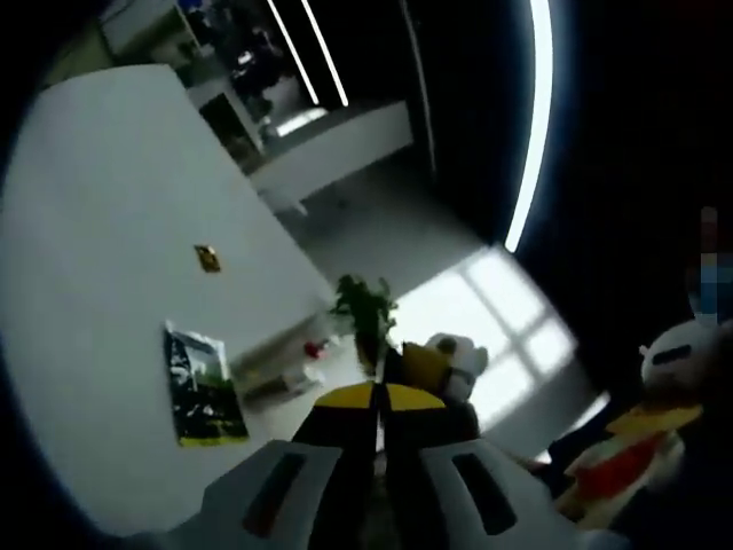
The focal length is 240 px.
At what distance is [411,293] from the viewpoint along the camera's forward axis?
2796mm

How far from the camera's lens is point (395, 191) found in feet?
11.79

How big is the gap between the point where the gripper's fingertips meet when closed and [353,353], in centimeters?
123.3

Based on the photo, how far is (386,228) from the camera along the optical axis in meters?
3.29

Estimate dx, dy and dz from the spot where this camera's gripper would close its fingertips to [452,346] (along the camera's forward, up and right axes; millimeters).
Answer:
(138, -33, 96)

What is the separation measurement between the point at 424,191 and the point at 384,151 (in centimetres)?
86.8

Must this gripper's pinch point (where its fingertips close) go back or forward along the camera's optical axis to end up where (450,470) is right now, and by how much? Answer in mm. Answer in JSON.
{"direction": "back", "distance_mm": 80}

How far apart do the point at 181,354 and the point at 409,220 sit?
3.26 metres

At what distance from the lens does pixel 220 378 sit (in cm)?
27.5

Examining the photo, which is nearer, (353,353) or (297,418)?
(297,418)

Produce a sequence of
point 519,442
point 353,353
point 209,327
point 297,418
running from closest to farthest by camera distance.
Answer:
point 209,327
point 297,418
point 353,353
point 519,442

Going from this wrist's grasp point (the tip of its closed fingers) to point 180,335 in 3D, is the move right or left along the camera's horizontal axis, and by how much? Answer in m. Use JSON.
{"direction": "left", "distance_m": 0.253}

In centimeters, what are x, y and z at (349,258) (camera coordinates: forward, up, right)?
(317.1, 20.6, -29.2)

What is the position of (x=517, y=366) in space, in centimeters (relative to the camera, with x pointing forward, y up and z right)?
(210.6, -96.5, 152.2)

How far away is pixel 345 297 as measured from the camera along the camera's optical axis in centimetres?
116.8

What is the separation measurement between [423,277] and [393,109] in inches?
86.60

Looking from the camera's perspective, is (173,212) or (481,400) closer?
(173,212)

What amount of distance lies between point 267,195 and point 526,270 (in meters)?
2.86

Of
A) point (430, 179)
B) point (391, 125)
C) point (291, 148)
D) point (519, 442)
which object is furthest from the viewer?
point (430, 179)

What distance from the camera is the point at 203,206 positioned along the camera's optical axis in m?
0.47

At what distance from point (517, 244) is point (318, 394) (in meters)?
2.47

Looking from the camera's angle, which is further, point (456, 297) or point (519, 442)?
point (456, 297)

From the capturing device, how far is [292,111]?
3883 mm

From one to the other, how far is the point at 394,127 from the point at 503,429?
380.6 cm

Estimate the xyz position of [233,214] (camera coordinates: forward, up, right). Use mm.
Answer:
(652, 184, -431)

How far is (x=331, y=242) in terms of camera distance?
334.7 centimetres

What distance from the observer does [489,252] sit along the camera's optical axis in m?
2.81
